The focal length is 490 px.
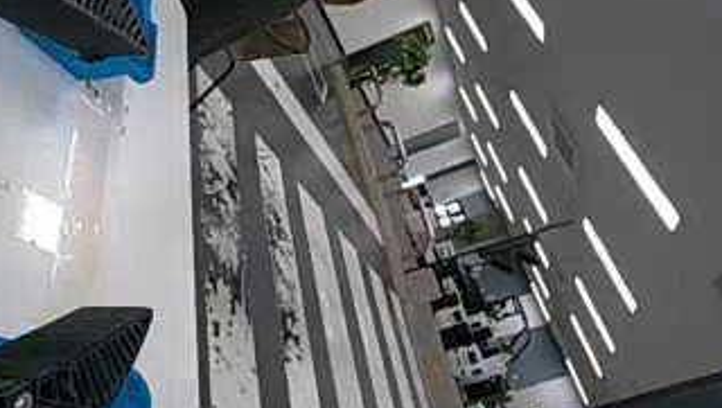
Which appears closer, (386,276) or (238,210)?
(238,210)

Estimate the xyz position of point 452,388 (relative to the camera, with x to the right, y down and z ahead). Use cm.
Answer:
(131.7, 269.8, 741.3)

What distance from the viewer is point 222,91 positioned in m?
3.105

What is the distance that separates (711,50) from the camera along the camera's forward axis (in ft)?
9.503

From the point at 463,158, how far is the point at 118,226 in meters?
7.590

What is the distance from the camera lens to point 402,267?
7115 mm

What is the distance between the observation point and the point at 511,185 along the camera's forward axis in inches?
294.98

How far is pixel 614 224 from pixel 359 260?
2.789 meters

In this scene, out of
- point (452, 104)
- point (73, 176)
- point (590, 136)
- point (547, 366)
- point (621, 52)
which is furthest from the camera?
point (547, 366)

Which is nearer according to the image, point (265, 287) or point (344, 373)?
point (265, 287)

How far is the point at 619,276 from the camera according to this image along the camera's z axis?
19.375 ft

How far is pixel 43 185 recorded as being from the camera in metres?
0.419

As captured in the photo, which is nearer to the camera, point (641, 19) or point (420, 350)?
point (641, 19)

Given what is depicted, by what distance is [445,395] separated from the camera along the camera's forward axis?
277.28 inches

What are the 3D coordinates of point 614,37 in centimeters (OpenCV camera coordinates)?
(196.3, -130.3, 386.6)

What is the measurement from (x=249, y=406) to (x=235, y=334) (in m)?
0.310

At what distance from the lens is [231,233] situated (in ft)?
8.285

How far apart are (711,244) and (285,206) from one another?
311.2 cm

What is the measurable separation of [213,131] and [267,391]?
1.426 m

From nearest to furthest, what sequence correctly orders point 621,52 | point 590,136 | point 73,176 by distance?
point 73,176, point 621,52, point 590,136

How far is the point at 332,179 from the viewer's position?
5.402m

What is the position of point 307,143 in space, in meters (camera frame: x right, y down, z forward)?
(-0.542, -0.620, 4.908)

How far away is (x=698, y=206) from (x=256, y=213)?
10.426 feet
